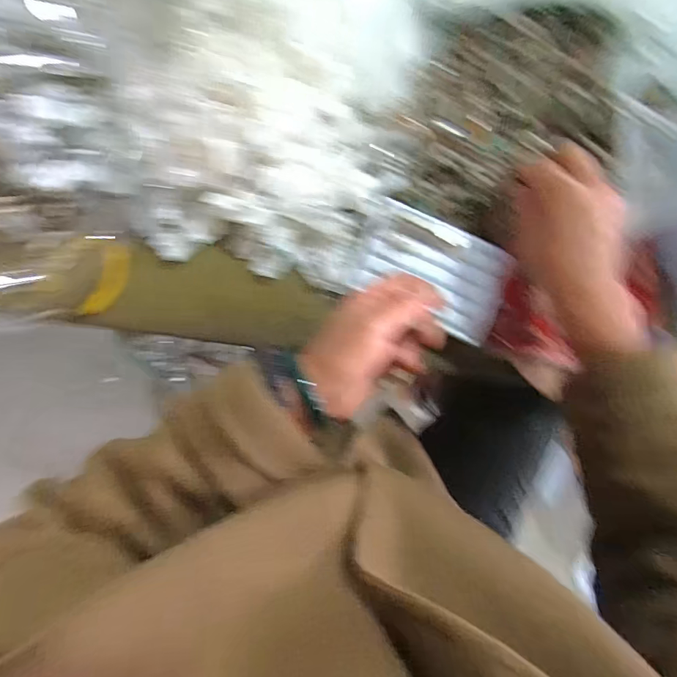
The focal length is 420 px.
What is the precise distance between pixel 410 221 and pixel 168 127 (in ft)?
0.739

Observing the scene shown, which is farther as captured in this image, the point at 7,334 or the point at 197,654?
the point at 7,334

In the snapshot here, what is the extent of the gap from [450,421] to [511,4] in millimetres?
437

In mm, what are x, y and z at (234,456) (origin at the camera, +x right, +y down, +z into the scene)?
(-68, 77, 282)

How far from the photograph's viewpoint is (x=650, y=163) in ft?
1.216

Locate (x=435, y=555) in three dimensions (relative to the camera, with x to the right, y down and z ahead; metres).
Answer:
(0.059, 0.131, 0.263)

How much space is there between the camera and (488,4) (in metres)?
0.347

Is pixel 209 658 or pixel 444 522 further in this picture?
pixel 444 522

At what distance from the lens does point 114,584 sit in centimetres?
18.5

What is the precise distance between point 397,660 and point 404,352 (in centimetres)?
18.1

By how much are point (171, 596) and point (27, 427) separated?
3.983ft

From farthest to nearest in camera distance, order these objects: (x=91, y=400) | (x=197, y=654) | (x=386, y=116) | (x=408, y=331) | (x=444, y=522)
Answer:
(x=91, y=400)
(x=386, y=116)
(x=408, y=331)
(x=444, y=522)
(x=197, y=654)

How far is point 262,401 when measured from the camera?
288 millimetres

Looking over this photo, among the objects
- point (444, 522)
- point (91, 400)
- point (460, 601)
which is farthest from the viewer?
point (91, 400)

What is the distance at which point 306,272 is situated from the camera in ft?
1.307

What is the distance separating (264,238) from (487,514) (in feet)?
1.293

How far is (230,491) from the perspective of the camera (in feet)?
0.924

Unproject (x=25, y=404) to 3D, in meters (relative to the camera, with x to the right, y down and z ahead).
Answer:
(-0.822, 0.172, 1.128)

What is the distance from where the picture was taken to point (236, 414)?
0.283 meters

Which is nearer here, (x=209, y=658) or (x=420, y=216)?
(x=209, y=658)

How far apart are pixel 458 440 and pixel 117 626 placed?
42.7 centimetres

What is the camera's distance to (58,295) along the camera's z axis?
0.364 meters

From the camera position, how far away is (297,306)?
1.309 feet
